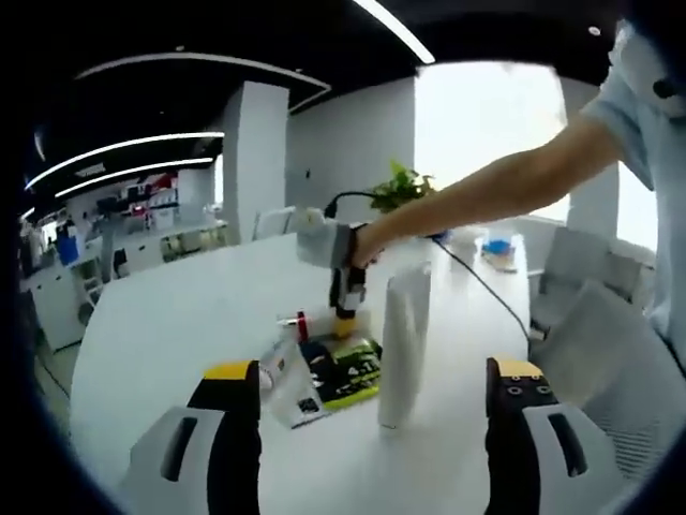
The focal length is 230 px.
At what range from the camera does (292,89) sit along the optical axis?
2422 millimetres

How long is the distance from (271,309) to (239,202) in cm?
239.6

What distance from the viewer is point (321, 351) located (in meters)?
0.322

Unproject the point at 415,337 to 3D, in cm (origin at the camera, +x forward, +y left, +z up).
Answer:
(14.9, -3.4, -5.0)

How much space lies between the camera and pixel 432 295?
1.688ft

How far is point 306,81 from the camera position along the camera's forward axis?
2.171m

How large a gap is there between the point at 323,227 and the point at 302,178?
3284 millimetres

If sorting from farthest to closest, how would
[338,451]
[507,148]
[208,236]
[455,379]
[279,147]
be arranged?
[208,236], [279,147], [507,148], [455,379], [338,451]

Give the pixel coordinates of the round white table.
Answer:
[161, 322]

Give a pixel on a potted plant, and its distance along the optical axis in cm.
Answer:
(402, 188), 102.5 cm

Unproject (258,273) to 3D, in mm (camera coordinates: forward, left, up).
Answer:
(637, 324, -26)

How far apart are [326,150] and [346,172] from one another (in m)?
0.486

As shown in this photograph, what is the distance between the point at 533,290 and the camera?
1.288 meters

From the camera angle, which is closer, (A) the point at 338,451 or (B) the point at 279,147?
(A) the point at 338,451

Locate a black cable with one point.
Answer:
(487, 285)

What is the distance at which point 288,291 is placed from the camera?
527 millimetres

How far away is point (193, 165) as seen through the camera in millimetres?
3791

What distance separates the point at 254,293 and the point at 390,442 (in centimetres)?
45.4

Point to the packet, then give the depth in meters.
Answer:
(345,370), 0.284 meters

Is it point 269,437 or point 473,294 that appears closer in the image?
point 269,437

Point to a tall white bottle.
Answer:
(405, 337)

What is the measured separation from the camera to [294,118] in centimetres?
298.5
